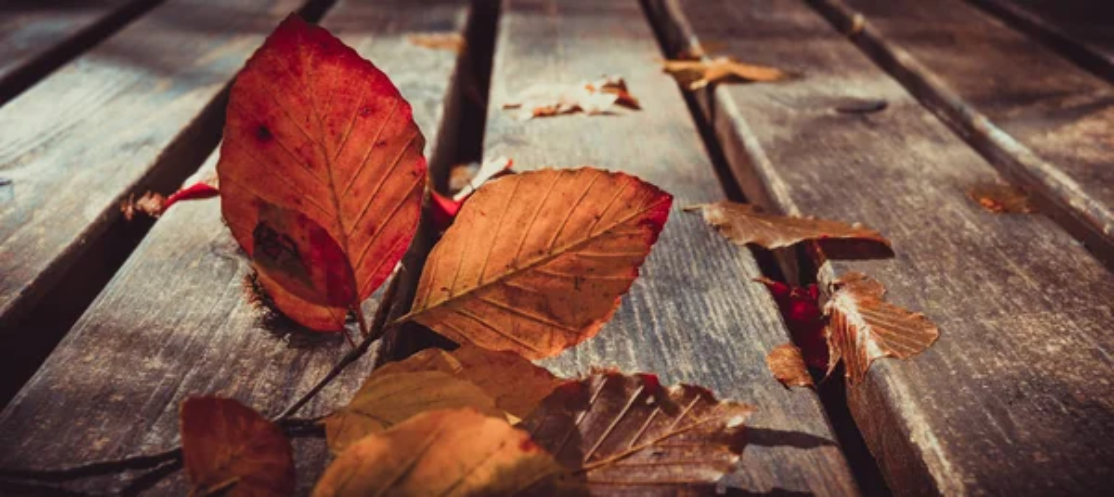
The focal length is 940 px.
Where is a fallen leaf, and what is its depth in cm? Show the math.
Position in the image: (318, 171)
Edge pixels: (296, 15), (336, 327)
Size in the image = √((336 - 296)² + (327 - 15)²) = 315 px
Physical size ≈ 7.5 cm
Depth = focal length × physical size / size in the image = 940 × 7.5 / 315 = 22.4 cm
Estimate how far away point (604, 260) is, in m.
0.235
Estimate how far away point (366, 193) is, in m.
0.229
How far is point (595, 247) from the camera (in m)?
0.236
